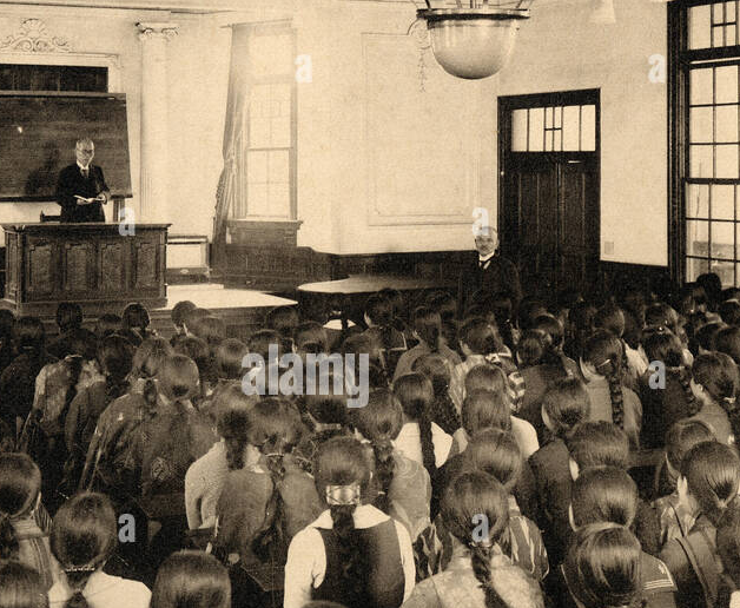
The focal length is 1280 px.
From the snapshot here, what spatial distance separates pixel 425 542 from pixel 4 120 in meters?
9.25

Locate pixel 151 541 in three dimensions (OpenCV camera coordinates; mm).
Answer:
(-797, 864, 4578)

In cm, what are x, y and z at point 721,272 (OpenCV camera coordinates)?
(247, -21, 921)

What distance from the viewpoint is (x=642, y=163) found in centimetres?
984

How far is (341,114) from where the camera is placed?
11.2 meters

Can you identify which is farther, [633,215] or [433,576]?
[633,215]

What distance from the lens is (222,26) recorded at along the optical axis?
12684 mm

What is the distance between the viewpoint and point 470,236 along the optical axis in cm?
1147

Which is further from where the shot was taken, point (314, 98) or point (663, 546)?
point (314, 98)

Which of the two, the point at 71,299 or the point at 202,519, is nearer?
the point at 202,519

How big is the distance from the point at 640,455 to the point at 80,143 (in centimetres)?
769

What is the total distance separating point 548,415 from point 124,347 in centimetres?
190

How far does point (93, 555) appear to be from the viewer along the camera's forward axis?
273 cm

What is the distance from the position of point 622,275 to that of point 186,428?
6.17m

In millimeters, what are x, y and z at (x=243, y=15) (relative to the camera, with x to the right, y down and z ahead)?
(-1183, -2655, 12137)

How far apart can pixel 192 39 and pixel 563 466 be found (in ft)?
32.0

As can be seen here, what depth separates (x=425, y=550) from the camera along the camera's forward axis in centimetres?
382

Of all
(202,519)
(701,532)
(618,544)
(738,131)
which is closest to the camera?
(618,544)

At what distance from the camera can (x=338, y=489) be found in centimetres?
319

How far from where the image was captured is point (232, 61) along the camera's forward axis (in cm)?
1266

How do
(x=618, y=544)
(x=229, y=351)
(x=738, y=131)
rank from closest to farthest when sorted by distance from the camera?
(x=618, y=544), (x=229, y=351), (x=738, y=131)

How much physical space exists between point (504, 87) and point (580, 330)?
5808 millimetres

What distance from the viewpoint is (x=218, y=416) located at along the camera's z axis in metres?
4.18
